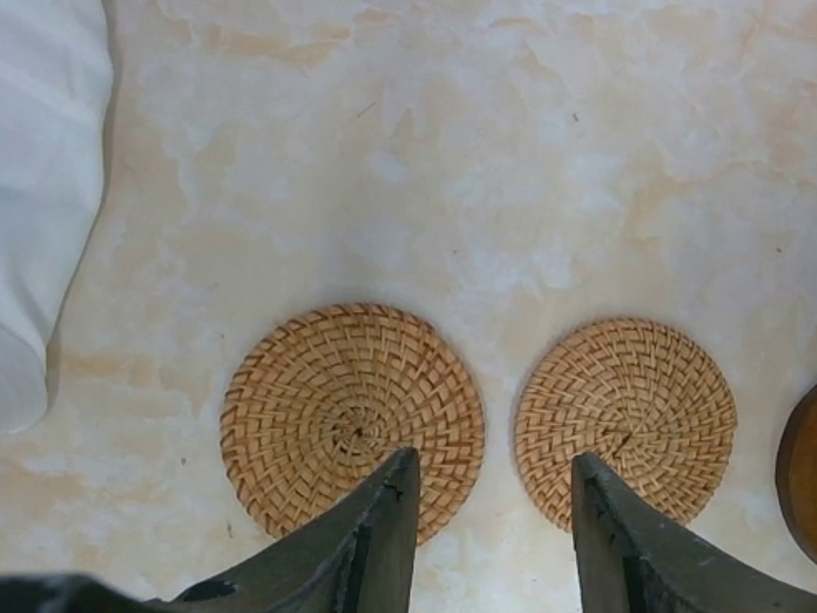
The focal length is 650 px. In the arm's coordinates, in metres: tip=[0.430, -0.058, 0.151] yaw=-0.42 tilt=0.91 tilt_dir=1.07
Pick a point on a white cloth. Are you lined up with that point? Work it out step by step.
White cloth: at (19, 205)
Spot straight below the gripper: (468, 441)
Error right in the picture ~ -0.173 m
Error up in the picture ~ 0.093 m
Picture right, in the arm's axes = (cos(yaw), sin(yaw)) = (cos(-0.42), sin(-0.42)) = (0.913, -0.408)
Picture up, in the arm's axes = (-sin(yaw), cos(yaw)) = (0.408, 0.913)
Move = error right * picture right + error up * picture up = -0.173 * (0.913, -0.408) + 0.093 * (0.408, 0.913) = (-0.120, 0.155) m
New position = tip + move = (0.430, -0.058) + (-0.120, 0.155) = (0.310, 0.097) m
Length of the move = sqrt((-0.120)**2 + 0.155**2) = 0.196 m
Lined up (within 0.02 m)? 0.196 >= 0.02, so no
